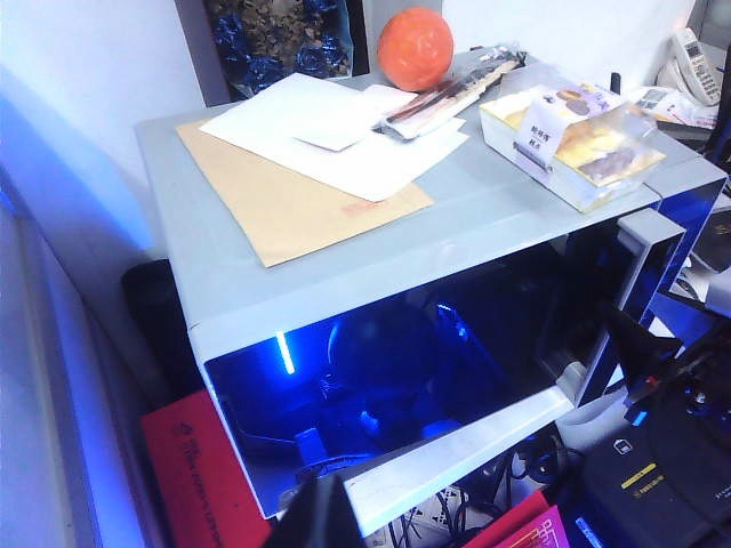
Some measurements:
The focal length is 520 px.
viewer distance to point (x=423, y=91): 53.5 cm.
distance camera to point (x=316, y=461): 45.0 cm.
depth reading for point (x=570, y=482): 81.8 cm.
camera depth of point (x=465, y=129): 49.1 cm.
